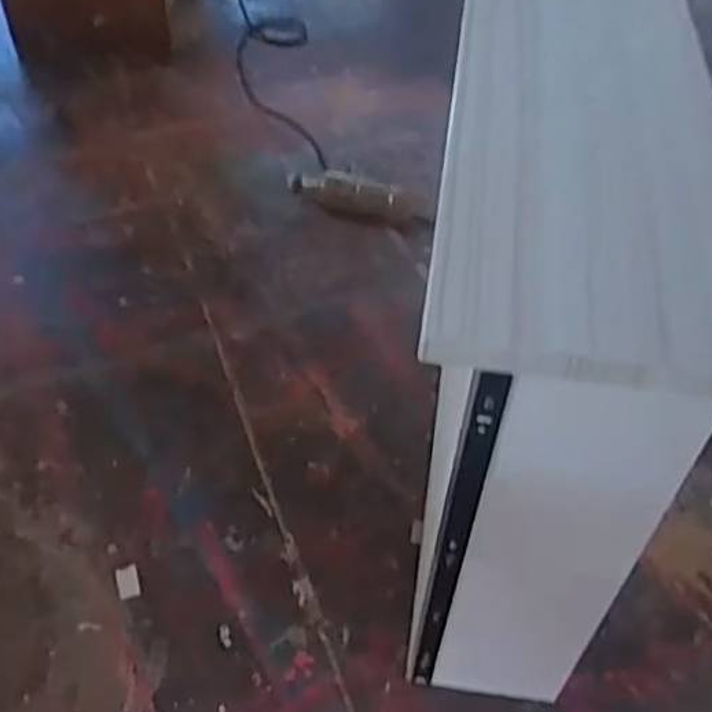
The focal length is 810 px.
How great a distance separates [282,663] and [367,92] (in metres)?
1.141

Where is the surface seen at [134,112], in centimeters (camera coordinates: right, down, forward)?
(-40.4, -44.3, 152.5)

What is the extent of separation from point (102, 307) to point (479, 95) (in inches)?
29.49

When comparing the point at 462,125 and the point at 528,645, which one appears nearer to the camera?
the point at 462,125

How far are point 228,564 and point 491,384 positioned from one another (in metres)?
0.504

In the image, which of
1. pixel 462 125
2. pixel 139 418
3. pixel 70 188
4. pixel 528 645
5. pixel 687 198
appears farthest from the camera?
pixel 70 188

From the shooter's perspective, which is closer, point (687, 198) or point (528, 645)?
point (687, 198)

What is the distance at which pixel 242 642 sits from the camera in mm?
802

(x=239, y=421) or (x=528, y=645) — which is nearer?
(x=528, y=645)

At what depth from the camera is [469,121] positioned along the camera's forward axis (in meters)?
0.546

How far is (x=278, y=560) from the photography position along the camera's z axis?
870mm

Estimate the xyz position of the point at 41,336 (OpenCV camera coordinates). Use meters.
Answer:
(-0.427, -0.026, 1.128)

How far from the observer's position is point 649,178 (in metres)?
0.508

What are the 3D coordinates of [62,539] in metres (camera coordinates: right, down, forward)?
(-0.318, 0.200, 0.884)

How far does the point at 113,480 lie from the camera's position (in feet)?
3.080

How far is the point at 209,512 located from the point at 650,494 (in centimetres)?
52.4

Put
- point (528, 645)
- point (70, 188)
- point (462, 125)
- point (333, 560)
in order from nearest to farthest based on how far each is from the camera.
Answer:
point (462, 125)
point (528, 645)
point (333, 560)
point (70, 188)

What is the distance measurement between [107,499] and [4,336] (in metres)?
0.342

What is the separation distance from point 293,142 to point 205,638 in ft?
3.063

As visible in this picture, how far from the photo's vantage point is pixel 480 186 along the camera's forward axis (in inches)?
19.39

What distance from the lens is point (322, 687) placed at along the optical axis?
77.2 cm

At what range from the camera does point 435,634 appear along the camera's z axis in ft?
2.257

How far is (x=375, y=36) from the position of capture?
1.769 m
